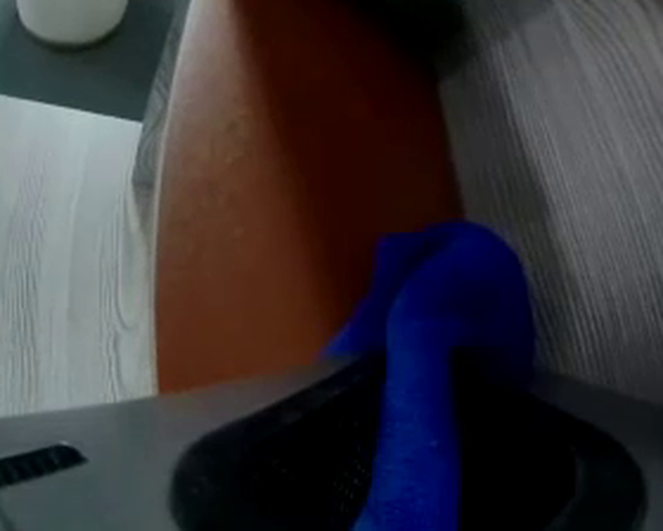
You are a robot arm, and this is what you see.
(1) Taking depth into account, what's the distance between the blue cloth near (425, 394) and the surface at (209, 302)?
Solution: 6.6 cm.
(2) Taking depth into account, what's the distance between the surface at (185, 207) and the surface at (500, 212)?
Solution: 12.3 cm.
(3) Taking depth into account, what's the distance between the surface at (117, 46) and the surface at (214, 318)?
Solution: 89.0 cm.
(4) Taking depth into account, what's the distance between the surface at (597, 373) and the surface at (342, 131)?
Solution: 13.8 cm.
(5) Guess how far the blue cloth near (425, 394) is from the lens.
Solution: 9.9 cm.
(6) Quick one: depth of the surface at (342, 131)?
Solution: 14.0 cm.
